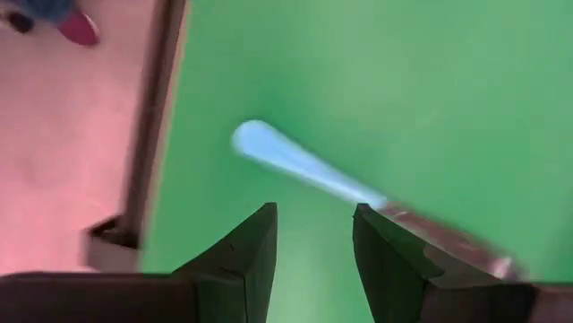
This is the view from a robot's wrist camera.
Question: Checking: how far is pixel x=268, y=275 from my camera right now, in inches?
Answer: 3.2

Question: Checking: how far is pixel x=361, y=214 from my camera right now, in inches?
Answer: 3.7

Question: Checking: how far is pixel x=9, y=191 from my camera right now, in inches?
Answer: 26.6

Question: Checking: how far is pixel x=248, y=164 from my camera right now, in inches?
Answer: 7.4

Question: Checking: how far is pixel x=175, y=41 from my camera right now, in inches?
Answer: 7.0

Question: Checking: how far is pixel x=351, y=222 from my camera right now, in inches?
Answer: 7.6

